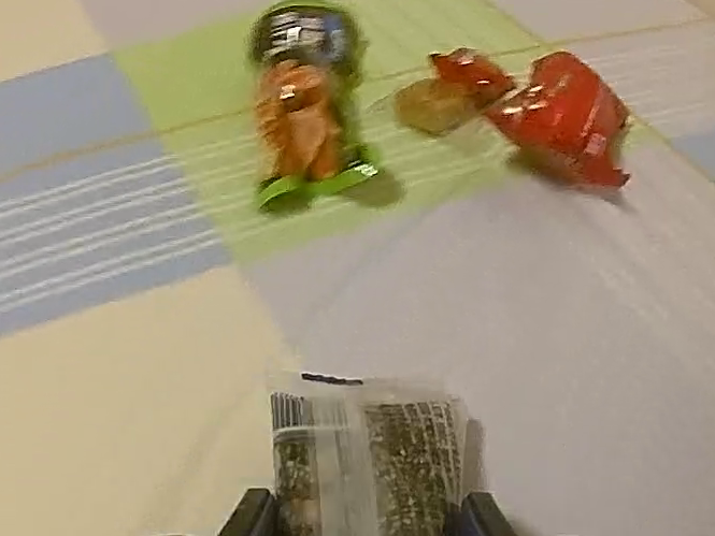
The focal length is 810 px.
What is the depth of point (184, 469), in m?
0.190
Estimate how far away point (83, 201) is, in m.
0.253
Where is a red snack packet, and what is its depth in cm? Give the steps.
Location: (563, 117)
Endpoints: (527, 82), (626, 180)
Size in pixels = sqrt((626 - 527)^2 + (180 - 82)^2) = 139 px
Physical size ≈ 4.6 cm
Distance from the camera = focal length * physical size / size in pixels = 810 * 4.6 / 139 = 26.8 cm
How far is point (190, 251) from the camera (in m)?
0.239
